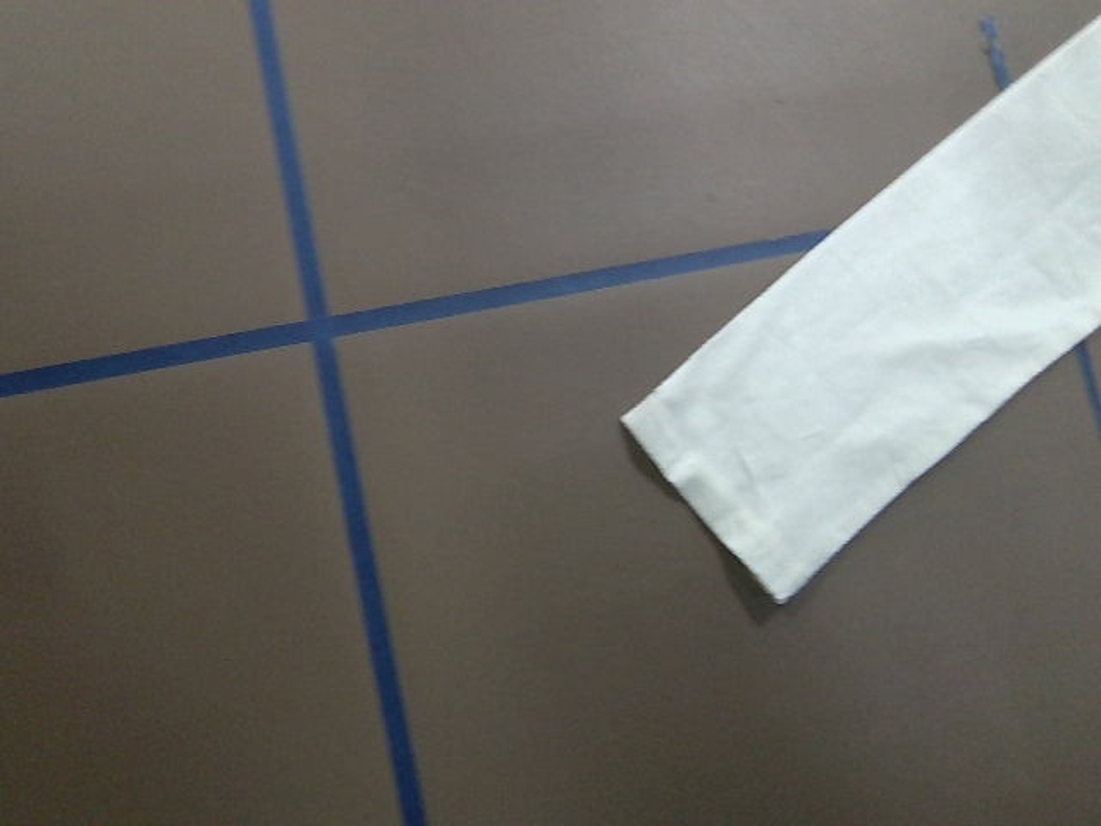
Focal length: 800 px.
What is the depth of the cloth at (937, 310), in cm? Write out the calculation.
Real size ≈ 12.8 cm
Edge pixels: (853, 215), (1011, 394)
Apparent size = √((1011 - 853)² + (394 - 215)²) = 239 px
Distance = focal length × real size / apparent size = 800 × 12.8 / 239 = 42.8 cm
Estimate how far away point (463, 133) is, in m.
0.39
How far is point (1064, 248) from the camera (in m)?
0.45
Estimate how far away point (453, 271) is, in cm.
38.0
